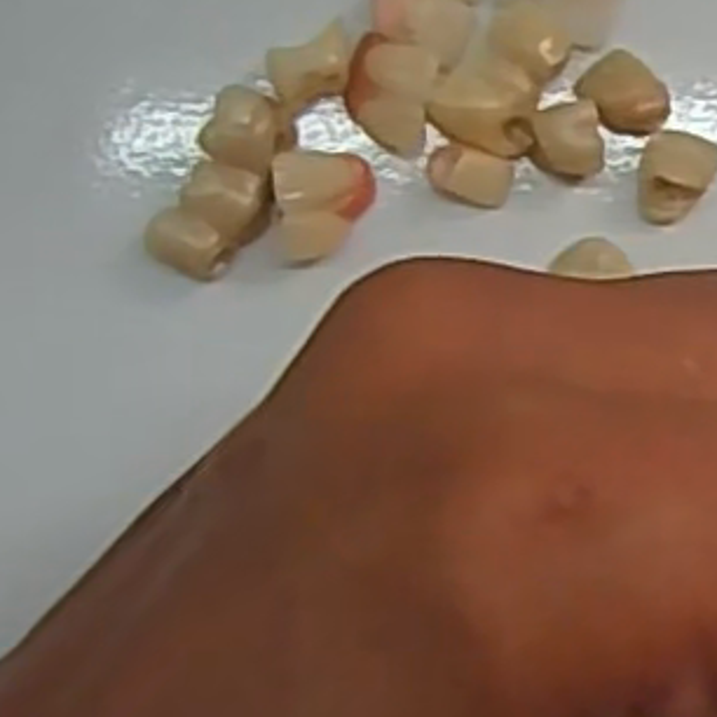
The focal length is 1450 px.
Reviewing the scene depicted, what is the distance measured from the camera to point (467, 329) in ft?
0.436

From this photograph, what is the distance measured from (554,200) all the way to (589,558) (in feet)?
0.311

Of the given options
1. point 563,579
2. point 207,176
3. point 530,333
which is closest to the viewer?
point 563,579

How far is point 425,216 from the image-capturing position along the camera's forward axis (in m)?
0.202

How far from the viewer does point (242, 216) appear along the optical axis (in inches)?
7.73

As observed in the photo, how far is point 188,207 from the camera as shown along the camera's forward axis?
0.641ft

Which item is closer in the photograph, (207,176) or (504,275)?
(504,275)

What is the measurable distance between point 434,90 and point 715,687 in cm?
9.8

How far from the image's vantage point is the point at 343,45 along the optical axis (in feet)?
0.648

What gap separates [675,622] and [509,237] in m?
0.093

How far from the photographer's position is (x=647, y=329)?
0.458 feet

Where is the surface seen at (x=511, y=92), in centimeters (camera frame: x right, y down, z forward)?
(2.1, -3.6, 19.4)

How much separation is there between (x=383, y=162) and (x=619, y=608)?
0.101m

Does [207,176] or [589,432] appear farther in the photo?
[207,176]

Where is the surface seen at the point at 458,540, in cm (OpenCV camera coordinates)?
(0.8, 1.4, 11.7)

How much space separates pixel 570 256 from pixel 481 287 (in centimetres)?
6.2

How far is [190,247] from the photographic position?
19.6 cm

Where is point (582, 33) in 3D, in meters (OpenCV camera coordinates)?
(0.031, -0.045, 0.197)

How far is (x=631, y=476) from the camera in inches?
4.61

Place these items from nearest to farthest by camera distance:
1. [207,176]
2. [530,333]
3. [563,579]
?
[563,579] < [530,333] < [207,176]

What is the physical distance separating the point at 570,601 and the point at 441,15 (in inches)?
4.16

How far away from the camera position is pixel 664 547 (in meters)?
0.115

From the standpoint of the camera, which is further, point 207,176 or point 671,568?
point 207,176
